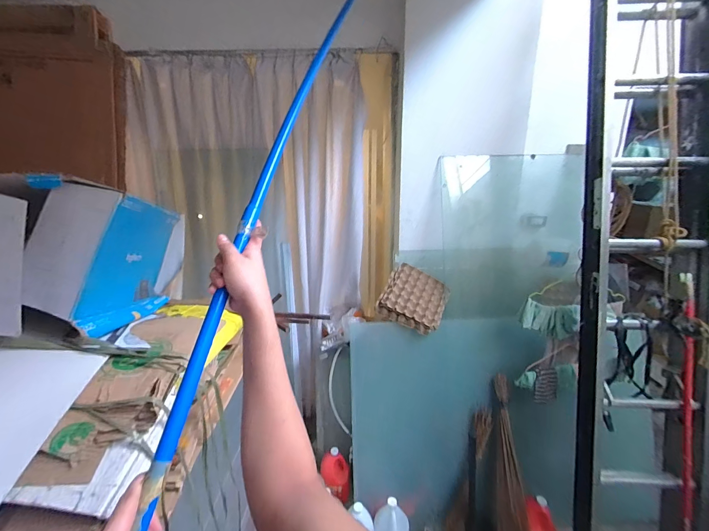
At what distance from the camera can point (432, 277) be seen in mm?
1676

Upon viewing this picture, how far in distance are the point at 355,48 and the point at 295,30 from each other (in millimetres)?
828

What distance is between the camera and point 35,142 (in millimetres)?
1478

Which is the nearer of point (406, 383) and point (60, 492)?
point (60, 492)

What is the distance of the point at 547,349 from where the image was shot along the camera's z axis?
1.410 m

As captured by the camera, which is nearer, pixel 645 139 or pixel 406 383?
pixel 645 139

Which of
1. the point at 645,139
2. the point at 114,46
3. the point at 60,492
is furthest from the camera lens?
the point at 114,46

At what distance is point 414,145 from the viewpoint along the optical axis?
5.255 ft

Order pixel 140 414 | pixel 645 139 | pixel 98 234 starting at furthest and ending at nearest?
pixel 645 139 → pixel 98 234 → pixel 140 414

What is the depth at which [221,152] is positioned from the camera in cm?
176.4

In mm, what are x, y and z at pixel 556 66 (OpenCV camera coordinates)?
(998, -987, 1544)

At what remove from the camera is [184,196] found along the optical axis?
1.830 m

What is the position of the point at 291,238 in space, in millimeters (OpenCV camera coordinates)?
(-374, -163, 1860)

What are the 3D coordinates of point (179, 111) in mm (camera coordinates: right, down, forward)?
(-959, -841, 1705)

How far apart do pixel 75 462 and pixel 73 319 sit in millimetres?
294

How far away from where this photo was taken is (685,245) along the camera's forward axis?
1104 mm

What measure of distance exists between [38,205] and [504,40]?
5.885ft

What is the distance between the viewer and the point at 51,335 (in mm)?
685

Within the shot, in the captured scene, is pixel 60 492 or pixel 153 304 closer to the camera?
pixel 60 492

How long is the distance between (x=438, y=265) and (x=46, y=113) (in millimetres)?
2037

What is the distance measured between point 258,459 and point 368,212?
5.154 ft

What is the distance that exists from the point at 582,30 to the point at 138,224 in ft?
6.580

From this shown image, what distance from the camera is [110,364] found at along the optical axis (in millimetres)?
675
